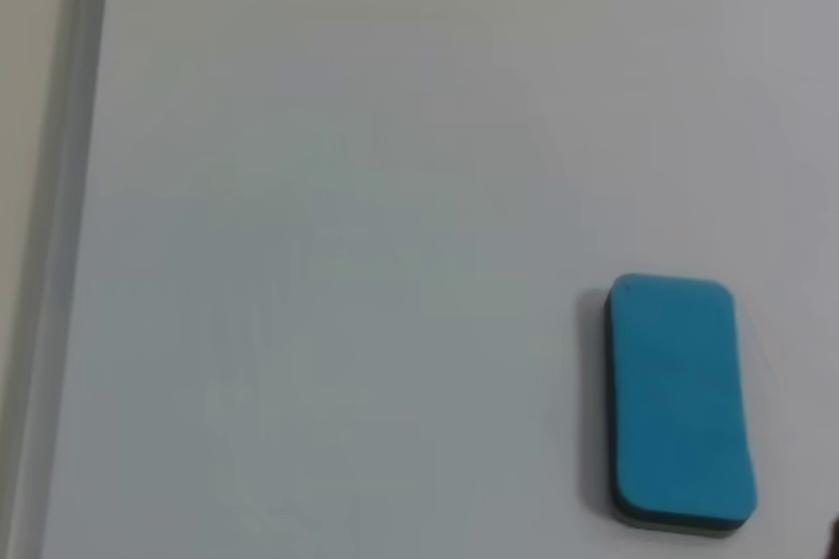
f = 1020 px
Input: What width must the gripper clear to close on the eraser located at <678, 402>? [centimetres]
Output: about 5.2cm
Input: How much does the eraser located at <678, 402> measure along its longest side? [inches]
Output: about 4.3in
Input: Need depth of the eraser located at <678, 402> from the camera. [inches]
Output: about 16.2in
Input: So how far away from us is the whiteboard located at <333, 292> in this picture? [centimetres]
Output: about 46.0cm
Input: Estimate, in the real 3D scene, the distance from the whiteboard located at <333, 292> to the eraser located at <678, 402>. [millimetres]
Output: about 153mm
